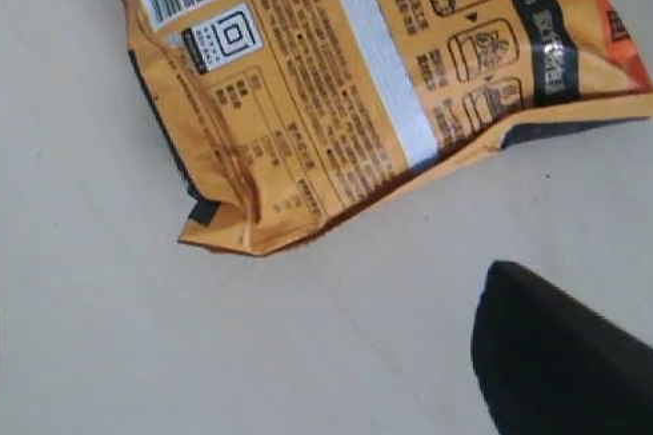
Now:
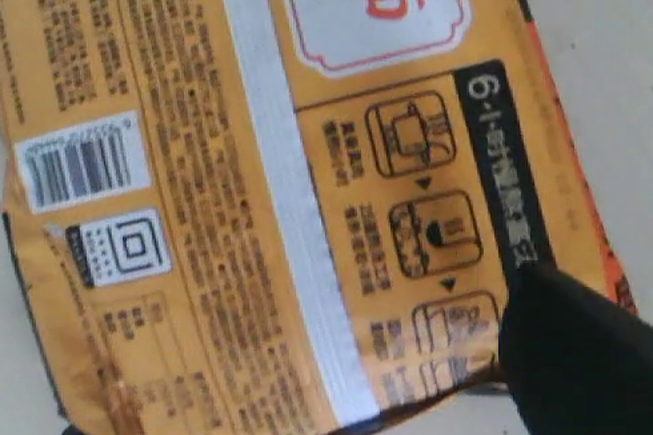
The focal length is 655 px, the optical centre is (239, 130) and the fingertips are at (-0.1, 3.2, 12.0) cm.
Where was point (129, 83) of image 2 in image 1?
out of view
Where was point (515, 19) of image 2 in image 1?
out of view
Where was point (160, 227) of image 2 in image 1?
[251, 16]
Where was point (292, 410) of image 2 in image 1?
[367, 142]
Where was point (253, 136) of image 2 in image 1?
out of view
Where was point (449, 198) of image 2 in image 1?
out of view
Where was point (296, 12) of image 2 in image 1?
out of view
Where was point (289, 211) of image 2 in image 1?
out of view
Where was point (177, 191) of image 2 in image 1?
out of view
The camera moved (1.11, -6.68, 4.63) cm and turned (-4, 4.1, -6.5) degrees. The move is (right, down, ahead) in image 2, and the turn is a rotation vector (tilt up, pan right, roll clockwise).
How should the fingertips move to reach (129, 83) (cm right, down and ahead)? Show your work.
Match in image 1: out of view, so can't triangulate
Estimated depth ≈ 14.2 cm
Right of the camera = (x - centre x) * depth / focal length = (129 - 239) * 14.2 / 655 = -2.4 cm
Down from the camera = (y - centre y) * depth / focal length = (83 - 130) * 14.2 / 655 = -1.0 cm
From the fingertips = (right, down, depth) - fingertips = (-2.4, -1.0, 14.2) - (-0.1, 3.2, 12.0) = (-2.3, -4.2, 2.2) cm
Would the fingertips close on that exact spot? no
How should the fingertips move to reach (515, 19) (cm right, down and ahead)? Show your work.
Match in image 1: out of view, so can't triangulate
Estimated depth ≈ 13.8 cm
Right of the camera = (x - centre x) * depth / focal length = (515 - 239) * 13.8 / 655 = 5.8 cm
Down from the camera = (y - centre y) * depth / focal length = (19 - 130) * 13.8 / 655 = -2.3 cm
From the fingertips = (right, down, depth) - fingertips = (5.8, -2.3, 13.8) - (-0.1, 3.2, 12.0) = (5.9, -5.5, 1.8) cm
Would the fingertips close on that exact spot? no
